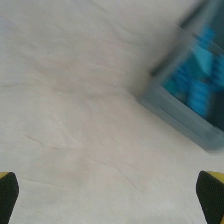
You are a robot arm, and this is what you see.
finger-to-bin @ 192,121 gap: 22.3 cm
